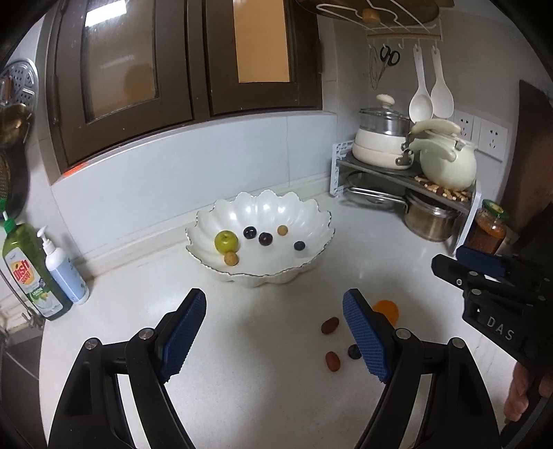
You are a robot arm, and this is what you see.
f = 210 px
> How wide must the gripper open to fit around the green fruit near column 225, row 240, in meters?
0.046 meters
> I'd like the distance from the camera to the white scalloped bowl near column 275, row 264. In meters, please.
0.398 meters
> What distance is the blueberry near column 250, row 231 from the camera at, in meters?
0.451 meters
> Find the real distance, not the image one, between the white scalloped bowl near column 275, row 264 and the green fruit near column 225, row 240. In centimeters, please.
10.5 centimeters
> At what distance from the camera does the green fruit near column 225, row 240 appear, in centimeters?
39.9 centimeters
